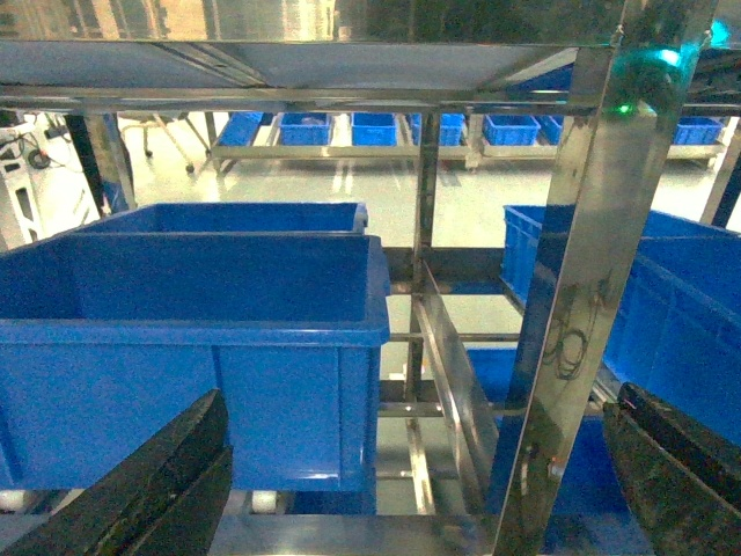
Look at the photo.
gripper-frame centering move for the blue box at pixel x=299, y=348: Left 7 cm, then down 16 cm.
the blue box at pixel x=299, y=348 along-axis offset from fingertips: 23 cm.
